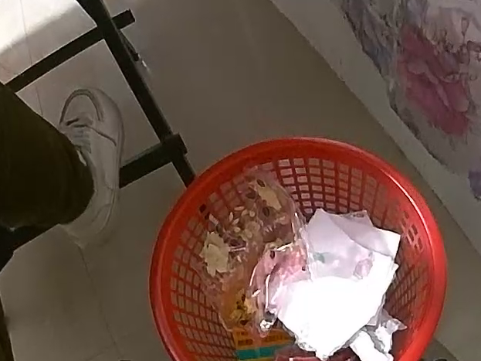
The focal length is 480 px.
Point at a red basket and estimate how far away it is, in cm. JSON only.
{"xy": [328, 175], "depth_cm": 38.8}
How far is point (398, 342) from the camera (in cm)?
33.3
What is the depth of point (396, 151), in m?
0.819
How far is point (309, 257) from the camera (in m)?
0.343
